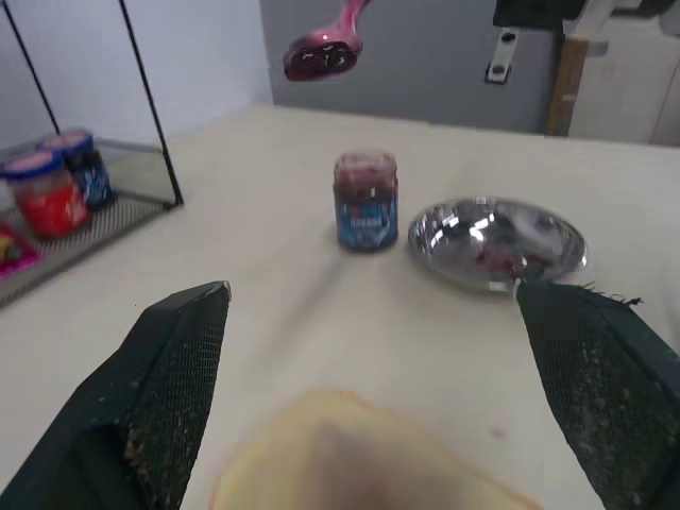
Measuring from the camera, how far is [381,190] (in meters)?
0.344

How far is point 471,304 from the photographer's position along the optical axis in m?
0.314

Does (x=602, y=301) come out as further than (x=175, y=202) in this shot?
No

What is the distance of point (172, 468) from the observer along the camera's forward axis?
0.068 m

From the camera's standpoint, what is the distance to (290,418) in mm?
237

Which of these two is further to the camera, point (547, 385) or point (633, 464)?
point (547, 385)

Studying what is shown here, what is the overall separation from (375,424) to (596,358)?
178 millimetres

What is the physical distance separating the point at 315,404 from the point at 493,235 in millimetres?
223

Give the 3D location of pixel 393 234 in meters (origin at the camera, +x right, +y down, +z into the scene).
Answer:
(0.048, -0.024, 0.374)

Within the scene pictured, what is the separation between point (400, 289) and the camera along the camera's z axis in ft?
1.102

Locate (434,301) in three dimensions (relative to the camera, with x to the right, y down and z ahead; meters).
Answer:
(0.072, 0.030, 0.320)

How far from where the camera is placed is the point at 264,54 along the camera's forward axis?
892mm

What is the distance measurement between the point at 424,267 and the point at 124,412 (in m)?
0.317

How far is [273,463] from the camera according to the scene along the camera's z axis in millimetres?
212

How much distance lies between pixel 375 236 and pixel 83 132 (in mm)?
370

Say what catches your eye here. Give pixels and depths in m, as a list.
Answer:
- open jar (367,201): 0.344 m

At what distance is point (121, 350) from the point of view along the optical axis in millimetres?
67

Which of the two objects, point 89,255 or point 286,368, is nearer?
point 286,368
